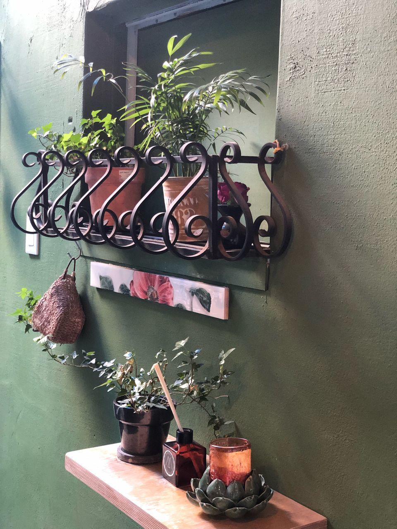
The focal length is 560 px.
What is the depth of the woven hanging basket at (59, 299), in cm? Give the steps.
Endpoints: (76, 259), (32, 324)
Real size ≈ 22.1 cm
Size in pixels = √((76 − 32)² + (324 − 259)²) = 78 px
Distance = focal length × real size ÷ size in pixels = 560 × 22.1 ÷ 78 = 158.7 cm
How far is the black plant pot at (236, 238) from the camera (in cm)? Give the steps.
Endpoints: (229, 204), (236, 249)
Real size ≈ 8.5 cm
Size in pixels = √((236 − 229)² + (249 − 204)²) = 46 px
Distance = focal length × real size ÷ size in pixels = 560 × 8.5 ÷ 46 = 103.5 cm
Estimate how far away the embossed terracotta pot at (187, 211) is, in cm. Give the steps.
Endpoints: (185, 177), (185, 242)
Real size ≈ 12.7 cm
Size in pixels = 242 − 177 = 65 px
Distance = focal length × real size ÷ size in pixels = 560 × 12.7 ÷ 65 = 109.4 cm
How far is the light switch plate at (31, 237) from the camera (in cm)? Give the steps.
Endpoints: (27, 214), (27, 254)
Real size ≈ 12.9 cm
Size in pixels = 254 − 214 = 40 px
Distance = focal length × real size ÷ size in pixels = 560 × 12.9 ÷ 40 = 180.6 cm
